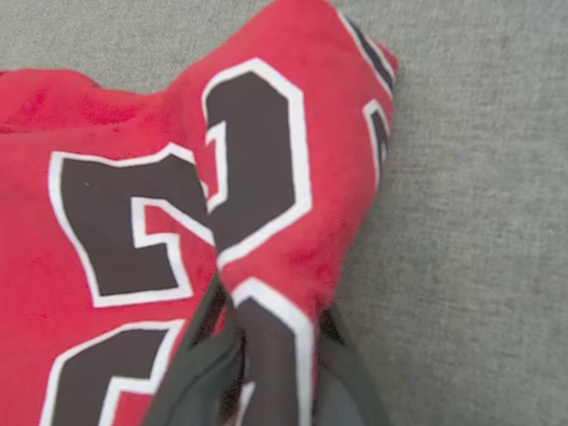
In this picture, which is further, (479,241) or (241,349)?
(479,241)

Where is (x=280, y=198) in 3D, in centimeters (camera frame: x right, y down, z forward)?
(-0.1, -0.2, 8.1)

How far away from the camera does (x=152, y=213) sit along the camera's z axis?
0.383 feet

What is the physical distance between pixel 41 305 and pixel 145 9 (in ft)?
0.389

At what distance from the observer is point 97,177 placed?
125 millimetres

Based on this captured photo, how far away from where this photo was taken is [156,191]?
0.390 ft

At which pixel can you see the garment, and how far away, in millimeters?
[22, 229], 134 millimeters

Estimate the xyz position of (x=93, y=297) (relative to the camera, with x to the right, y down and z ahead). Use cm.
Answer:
(-4.7, 2.1, 11.8)

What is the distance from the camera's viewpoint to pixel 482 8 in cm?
12.0

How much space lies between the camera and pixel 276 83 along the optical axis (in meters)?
0.091

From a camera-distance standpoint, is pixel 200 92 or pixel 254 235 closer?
pixel 254 235

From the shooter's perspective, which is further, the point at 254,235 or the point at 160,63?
the point at 160,63

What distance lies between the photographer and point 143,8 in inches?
7.36

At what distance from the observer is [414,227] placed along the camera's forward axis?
10.9 cm

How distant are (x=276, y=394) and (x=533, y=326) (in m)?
0.054

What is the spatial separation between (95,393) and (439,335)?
0.070 meters

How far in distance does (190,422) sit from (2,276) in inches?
3.97

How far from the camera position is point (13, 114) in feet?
0.513
